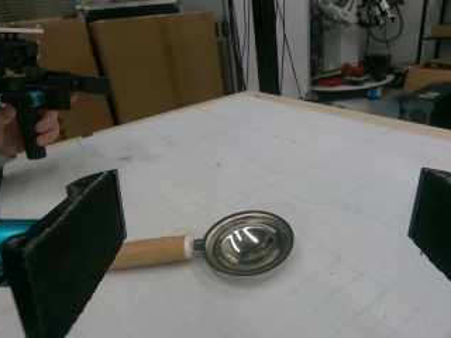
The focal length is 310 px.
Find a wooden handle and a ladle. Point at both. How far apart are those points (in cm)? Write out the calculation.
Wooden handle: at (151, 251), depth ≈ 24.2 cm
Ladle: at (245, 245), depth ≈ 24.2 cm
Difference in the image plane ≈ 7.5 cm
Depth difference = 24.2 - 24.2 = 0.0 cm
Total distance = √(difference in the image plane² + depth difference²) = √(7.5² + 0.0²) = 7.5 cm
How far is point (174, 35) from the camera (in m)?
1.992
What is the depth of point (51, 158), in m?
0.526
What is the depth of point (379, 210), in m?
0.270
